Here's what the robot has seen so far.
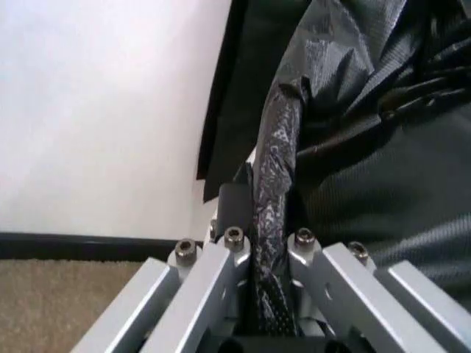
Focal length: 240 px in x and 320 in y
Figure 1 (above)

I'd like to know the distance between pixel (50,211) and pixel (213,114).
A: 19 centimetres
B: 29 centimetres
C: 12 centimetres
B
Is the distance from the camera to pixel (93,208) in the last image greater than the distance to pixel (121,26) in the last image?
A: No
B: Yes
B
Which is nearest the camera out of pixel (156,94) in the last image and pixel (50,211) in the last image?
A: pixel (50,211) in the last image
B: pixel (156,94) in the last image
B
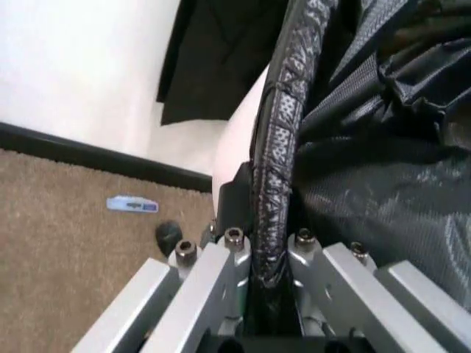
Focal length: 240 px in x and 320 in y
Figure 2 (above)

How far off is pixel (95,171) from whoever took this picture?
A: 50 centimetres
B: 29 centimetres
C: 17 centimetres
A
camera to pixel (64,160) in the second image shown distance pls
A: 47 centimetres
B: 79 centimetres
A
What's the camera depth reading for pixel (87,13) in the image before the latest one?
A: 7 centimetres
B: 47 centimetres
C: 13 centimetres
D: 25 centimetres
D
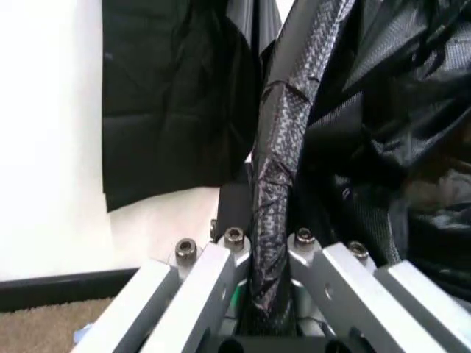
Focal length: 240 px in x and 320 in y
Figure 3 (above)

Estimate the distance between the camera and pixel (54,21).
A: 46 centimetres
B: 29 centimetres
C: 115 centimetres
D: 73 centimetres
B
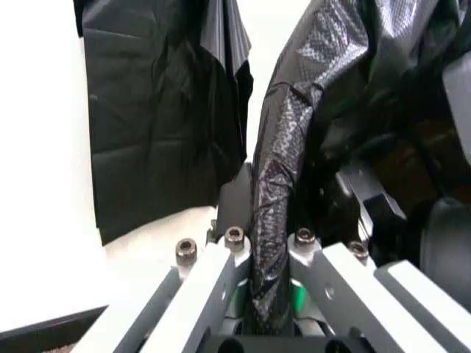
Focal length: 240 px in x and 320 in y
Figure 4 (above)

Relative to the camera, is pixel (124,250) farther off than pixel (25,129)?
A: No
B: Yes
B
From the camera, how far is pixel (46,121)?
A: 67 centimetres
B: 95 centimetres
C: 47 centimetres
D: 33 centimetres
D
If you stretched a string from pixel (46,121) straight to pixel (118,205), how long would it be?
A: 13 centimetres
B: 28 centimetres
A
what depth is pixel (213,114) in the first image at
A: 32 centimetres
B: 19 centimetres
A
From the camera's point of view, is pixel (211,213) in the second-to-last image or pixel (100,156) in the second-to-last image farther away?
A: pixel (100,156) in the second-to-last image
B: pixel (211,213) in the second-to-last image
B
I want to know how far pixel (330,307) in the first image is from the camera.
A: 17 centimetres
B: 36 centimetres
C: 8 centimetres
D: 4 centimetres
C
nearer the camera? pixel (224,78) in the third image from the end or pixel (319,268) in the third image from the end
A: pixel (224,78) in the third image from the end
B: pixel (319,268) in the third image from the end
B
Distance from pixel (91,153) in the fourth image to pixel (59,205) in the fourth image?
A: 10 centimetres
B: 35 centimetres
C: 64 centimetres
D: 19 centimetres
A
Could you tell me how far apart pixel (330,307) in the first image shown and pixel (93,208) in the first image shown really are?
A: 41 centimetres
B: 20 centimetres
A
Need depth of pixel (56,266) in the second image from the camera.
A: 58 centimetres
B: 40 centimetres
B
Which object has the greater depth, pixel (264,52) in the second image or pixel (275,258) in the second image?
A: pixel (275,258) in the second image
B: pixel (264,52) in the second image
B
